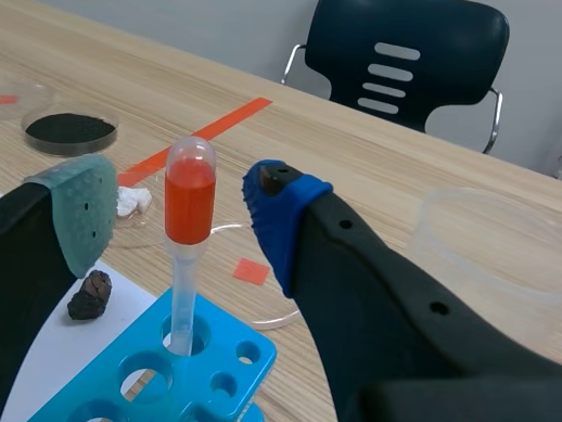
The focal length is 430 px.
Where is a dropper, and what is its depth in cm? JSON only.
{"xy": [189, 180], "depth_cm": 10.7}
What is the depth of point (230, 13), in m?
1.15
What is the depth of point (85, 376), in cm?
13.9
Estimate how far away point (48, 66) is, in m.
0.54
